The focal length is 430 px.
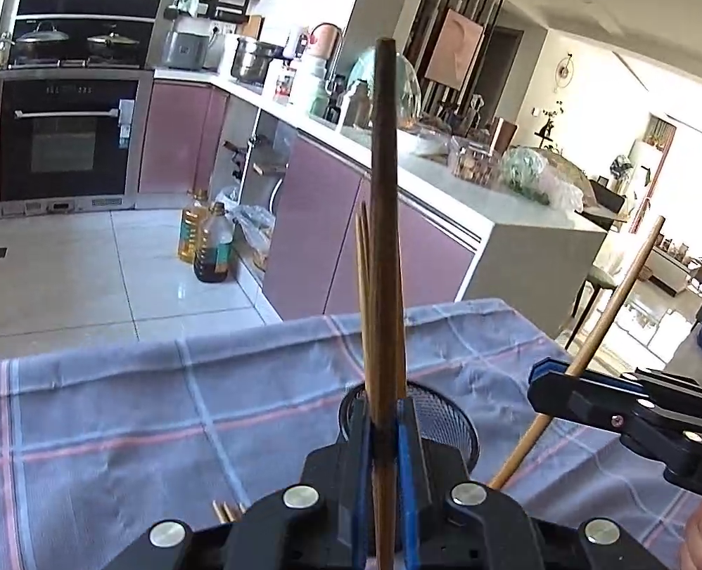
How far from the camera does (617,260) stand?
4209 millimetres

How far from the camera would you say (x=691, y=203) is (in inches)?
172.33

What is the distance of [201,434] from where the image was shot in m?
0.312

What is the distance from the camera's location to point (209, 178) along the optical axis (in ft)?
7.281

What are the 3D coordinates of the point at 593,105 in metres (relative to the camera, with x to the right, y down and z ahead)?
(3.020, -2.329, 4.531)

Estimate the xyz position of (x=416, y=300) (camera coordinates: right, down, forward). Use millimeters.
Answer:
(145, 34, 963)

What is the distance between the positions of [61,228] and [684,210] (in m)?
6.499

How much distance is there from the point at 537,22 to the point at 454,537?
5.057 meters

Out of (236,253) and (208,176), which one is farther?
(208,176)

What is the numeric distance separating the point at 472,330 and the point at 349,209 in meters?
0.682

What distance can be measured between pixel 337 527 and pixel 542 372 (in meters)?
0.133

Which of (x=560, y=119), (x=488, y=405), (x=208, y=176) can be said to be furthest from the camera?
(x=560, y=119)

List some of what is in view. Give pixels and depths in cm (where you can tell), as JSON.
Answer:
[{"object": "blue checked cloth", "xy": [25, 445], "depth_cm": 23.7}, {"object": "dark brown chopstick", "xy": [385, 241]}]

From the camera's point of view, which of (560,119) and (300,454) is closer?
(300,454)

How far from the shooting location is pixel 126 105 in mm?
1884

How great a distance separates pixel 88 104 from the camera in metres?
1.764

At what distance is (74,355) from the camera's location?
0.317 m

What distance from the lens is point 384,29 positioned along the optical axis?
5.633 feet
